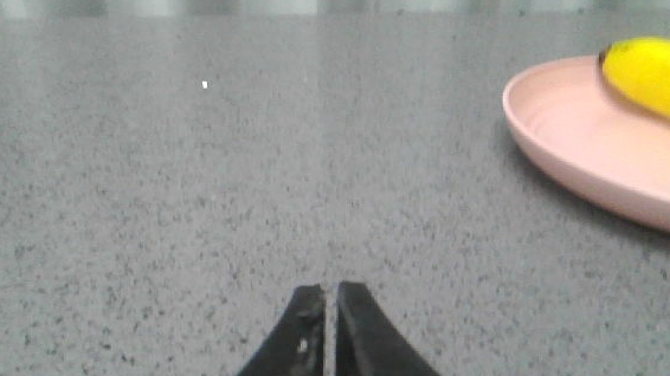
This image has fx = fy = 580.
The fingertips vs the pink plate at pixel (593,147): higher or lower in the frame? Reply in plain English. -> In the frame, the fingertips appear lower than the pink plate at pixel (593,147).
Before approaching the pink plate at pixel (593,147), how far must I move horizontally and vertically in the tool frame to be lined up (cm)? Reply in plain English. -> Move 15.1 centimetres right and 2.1 centimetres down.
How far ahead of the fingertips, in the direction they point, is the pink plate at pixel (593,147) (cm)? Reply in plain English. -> I'd say 21.4 centimetres.
